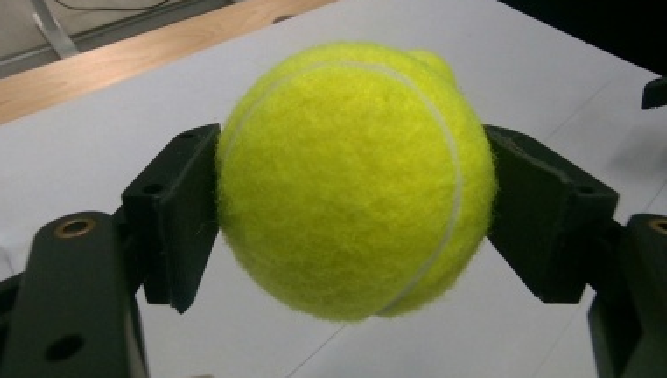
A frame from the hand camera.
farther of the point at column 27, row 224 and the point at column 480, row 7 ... The point at column 480, row 7
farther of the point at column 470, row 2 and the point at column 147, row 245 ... The point at column 470, row 2
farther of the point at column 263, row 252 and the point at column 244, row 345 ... The point at column 244, row 345
